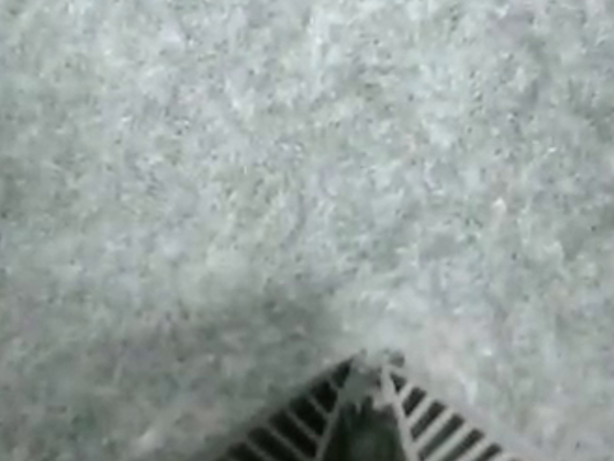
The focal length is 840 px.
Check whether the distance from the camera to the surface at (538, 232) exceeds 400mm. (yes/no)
No.
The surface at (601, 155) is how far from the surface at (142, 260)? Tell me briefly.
It comes to 90mm.
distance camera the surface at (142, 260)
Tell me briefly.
Looks like 167mm.
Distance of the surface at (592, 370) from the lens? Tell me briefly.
It's about 144mm away.
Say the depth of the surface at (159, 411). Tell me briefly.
159mm, roughly.
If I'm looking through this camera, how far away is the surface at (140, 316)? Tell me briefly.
Roughly 165mm.
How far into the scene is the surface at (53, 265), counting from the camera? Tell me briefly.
Looks like 171mm.
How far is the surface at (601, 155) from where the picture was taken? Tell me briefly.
Roughly 153mm.
